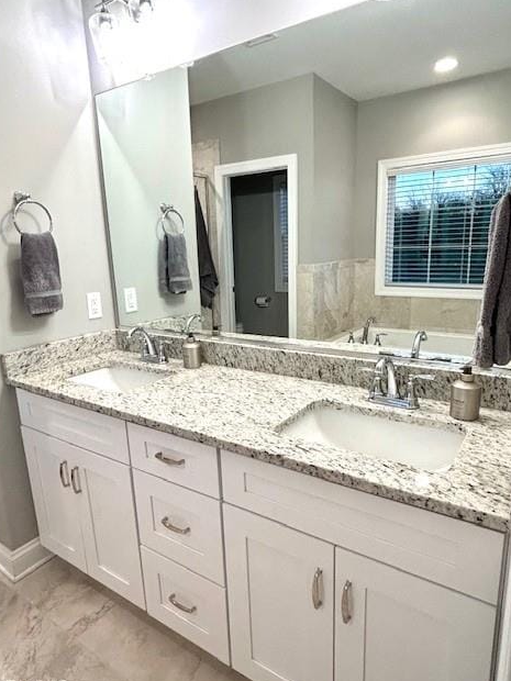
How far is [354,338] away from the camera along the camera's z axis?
1.50m

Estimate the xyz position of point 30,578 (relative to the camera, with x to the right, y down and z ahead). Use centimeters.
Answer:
(-99, 104, 184)

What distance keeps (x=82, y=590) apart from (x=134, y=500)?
2.38ft

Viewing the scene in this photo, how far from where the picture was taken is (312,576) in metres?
1.04

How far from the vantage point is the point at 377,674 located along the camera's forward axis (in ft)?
3.28

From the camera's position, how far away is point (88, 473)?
5.07ft

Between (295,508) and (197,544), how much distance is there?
1.35 feet

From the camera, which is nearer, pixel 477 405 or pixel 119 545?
pixel 477 405

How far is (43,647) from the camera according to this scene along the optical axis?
5.01 ft

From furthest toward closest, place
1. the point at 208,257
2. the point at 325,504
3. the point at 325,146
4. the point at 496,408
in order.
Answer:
the point at 208,257, the point at 325,146, the point at 496,408, the point at 325,504

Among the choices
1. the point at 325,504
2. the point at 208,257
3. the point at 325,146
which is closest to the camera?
the point at 325,504

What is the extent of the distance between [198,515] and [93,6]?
203cm

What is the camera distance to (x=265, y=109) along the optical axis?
155cm

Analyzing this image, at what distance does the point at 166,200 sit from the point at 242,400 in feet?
3.54

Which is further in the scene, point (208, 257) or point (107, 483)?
point (208, 257)

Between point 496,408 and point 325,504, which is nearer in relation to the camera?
point 325,504

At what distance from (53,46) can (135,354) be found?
132 cm

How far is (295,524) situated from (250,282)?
970 millimetres

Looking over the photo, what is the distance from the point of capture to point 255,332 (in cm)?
172

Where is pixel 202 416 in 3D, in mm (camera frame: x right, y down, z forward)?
(-155, 224, 1243)

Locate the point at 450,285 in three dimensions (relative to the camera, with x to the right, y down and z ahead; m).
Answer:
(0.60, -0.17, 1.32)

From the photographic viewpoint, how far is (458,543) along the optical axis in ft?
2.68

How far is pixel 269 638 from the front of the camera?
1.17 metres
